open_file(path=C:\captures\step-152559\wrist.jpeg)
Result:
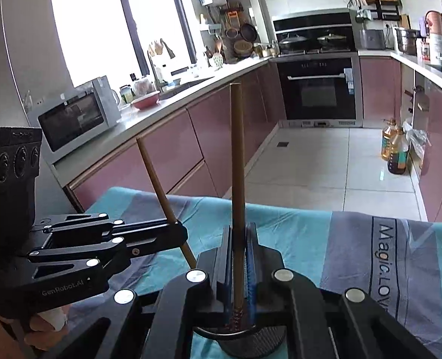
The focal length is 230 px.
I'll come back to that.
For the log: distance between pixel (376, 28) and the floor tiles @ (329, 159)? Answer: about 5.3 feet
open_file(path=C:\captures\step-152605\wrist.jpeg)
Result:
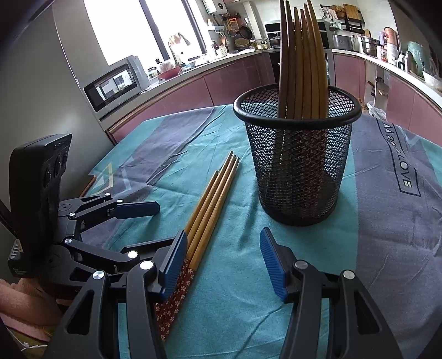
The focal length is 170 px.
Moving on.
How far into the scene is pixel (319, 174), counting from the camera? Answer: about 0.3 feet
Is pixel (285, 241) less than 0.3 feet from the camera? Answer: nope
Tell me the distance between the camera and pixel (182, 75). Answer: about 2.6 feet
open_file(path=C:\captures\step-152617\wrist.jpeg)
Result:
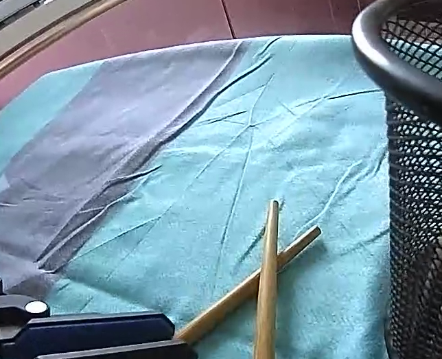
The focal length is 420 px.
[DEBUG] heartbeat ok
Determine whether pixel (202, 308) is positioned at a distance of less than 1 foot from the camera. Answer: yep
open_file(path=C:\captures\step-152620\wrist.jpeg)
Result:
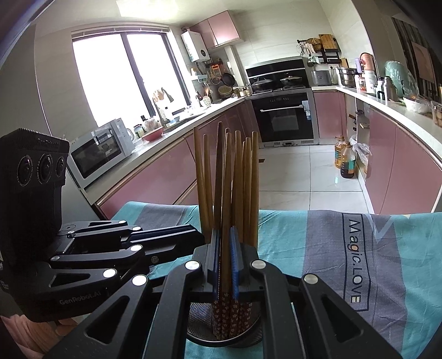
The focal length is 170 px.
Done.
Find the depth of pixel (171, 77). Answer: about 5.8 feet
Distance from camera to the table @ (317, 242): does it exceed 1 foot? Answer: nope
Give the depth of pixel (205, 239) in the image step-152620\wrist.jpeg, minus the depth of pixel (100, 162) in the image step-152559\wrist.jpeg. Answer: -2.1 feet
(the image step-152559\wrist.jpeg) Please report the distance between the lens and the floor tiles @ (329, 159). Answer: about 5.5 feet
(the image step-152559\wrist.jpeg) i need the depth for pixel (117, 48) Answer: about 4.6 feet
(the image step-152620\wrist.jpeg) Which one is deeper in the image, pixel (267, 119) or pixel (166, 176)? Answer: pixel (267, 119)
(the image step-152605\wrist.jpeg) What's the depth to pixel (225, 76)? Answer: about 3.7 feet
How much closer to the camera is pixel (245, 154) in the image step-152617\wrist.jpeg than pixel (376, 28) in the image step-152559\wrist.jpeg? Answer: 4.6 feet
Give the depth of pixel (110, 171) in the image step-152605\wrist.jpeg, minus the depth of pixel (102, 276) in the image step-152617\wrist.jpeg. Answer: 0.5 feet
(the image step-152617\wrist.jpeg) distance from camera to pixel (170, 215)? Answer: about 0.6 feet
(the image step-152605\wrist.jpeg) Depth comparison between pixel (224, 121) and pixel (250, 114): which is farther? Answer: pixel (224, 121)
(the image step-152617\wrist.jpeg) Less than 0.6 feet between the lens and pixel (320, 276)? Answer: yep
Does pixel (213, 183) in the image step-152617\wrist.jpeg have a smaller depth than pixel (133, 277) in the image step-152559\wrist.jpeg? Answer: yep
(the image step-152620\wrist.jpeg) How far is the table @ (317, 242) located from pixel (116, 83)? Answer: about 6.1 feet
